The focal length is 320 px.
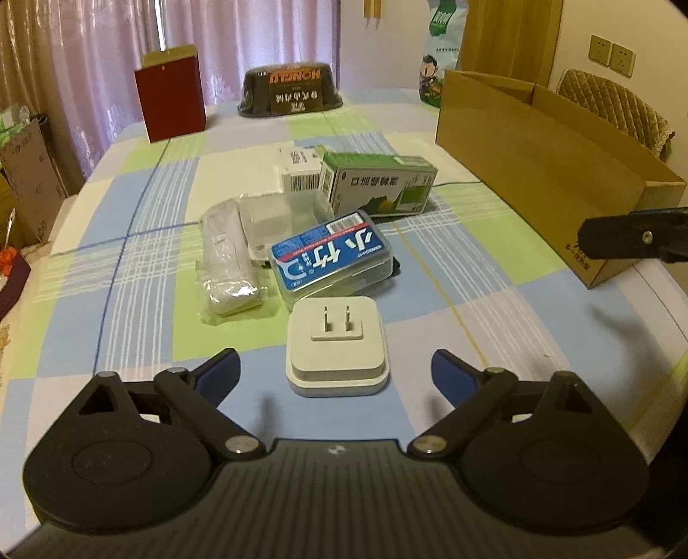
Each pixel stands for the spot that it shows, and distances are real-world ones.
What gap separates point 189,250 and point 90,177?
322 mm

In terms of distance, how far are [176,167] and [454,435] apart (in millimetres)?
475

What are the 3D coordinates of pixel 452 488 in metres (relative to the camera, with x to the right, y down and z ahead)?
(0.021, 0.039, 0.047)

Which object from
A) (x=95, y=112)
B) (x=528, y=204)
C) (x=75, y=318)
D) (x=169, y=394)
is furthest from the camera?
(x=95, y=112)

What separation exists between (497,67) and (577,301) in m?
0.827

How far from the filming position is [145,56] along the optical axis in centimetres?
40.0

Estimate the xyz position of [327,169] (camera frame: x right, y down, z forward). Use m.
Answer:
(-0.008, -0.091, 0.268)

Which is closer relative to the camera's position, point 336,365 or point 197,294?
point 336,365

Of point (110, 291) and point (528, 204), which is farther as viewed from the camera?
point (528, 204)

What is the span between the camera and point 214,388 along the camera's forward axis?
110mm

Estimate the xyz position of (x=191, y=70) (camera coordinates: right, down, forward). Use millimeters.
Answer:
(-241, -337, 412)

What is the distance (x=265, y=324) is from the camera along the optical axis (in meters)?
0.230

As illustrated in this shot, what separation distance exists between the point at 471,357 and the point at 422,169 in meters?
0.182

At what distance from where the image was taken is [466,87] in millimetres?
354

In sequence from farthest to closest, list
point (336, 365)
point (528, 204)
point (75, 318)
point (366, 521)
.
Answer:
point (528, 204), point (75, 318), point (336, 365), point (366, 521)

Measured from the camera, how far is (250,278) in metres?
0.234

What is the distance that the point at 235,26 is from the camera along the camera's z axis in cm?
106.9

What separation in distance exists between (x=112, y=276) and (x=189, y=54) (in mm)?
413

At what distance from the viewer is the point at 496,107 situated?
316mm

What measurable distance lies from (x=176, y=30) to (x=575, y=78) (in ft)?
5.092

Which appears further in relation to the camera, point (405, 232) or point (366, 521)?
point (405, 232)

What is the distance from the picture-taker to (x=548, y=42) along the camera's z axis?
2.162 feet

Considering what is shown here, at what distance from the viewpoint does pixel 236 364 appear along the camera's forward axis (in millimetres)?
130
